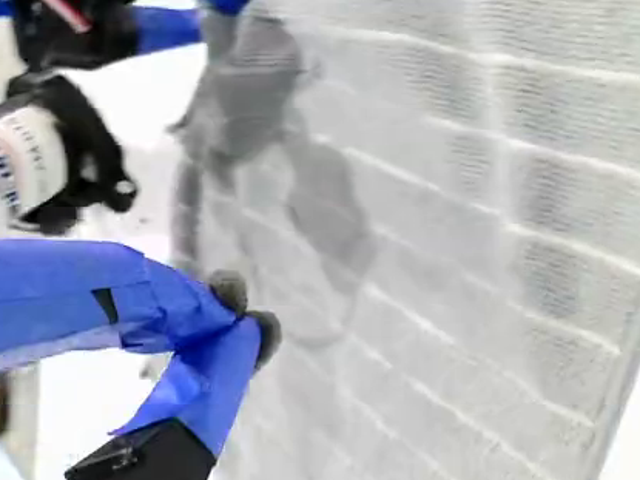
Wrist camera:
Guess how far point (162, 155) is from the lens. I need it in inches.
19 inches
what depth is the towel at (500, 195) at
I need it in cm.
25 centimeters
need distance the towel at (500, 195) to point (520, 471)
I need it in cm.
10 centimeters
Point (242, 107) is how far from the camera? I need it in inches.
15 inches
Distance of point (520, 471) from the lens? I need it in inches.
9 inches
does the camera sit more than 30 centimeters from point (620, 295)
no
